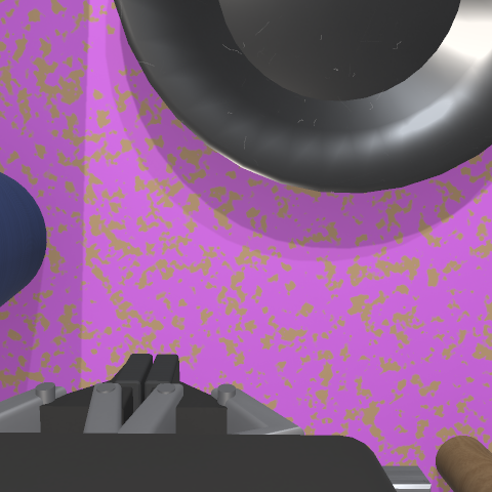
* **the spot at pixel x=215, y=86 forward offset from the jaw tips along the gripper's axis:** 4.0 cm
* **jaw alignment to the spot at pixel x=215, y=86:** Right 1.9 cm, then up 10.0 cm
